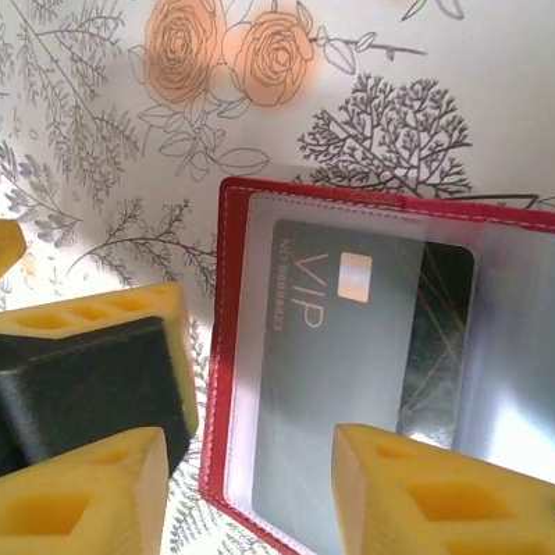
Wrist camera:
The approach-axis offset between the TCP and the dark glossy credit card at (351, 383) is 3.6 cm.
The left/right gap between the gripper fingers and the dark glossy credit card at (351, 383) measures 2.6 cm right.
